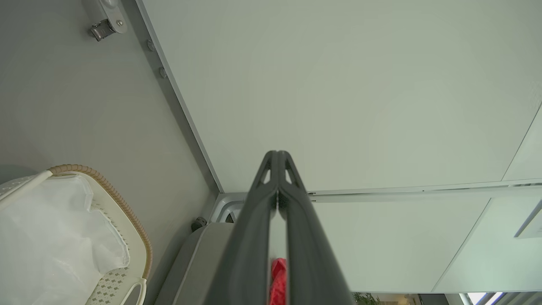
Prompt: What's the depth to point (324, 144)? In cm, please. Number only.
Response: 74.2

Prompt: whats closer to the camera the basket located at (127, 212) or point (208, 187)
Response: basket located at (127, 212)

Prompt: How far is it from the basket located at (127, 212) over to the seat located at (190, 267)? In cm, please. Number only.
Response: 35.3

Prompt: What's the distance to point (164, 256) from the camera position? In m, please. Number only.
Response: 0.667

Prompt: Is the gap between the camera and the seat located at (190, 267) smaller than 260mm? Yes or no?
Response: no

